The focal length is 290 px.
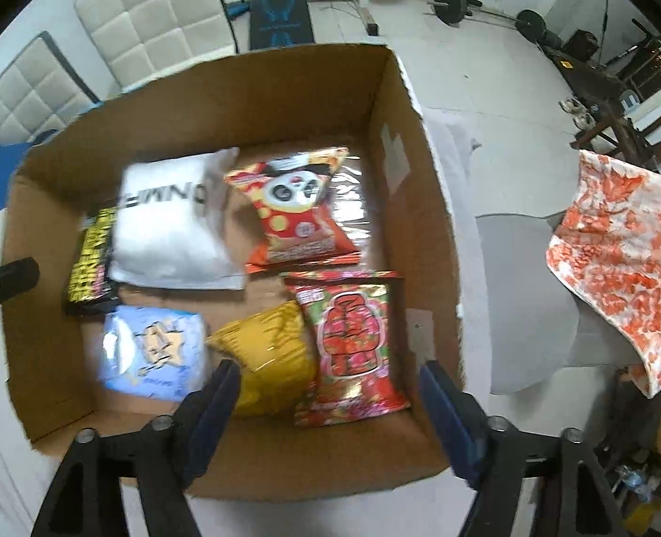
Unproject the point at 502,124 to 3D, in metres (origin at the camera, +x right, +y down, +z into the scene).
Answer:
(0.856, -0.737, 1.124)

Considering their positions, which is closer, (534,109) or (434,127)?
(434,127)

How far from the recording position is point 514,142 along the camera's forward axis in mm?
1111

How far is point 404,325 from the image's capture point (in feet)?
0.73

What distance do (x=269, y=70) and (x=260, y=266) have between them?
0.16 metres

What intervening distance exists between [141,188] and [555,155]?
1767 millimetres

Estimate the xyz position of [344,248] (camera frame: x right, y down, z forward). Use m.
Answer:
(0.011, -0.016, 0.236)

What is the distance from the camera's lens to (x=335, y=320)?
229 millimetres

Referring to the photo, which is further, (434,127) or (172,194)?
(434,127)

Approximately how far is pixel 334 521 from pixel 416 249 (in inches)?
10.71

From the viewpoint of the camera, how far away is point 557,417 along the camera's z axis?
0.92 metres

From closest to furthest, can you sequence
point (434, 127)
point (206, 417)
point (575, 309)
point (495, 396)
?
point (206, 417)
point (434, 127)
point (575, 309)
point (495, 396)

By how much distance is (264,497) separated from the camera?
12.5 centimetres

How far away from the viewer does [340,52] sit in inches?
6.33

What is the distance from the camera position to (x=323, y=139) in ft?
0.87

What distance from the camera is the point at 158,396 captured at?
0.21 meters

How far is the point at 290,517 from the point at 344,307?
223mm

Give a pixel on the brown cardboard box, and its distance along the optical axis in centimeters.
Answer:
(429,233), 16.5 centimeters
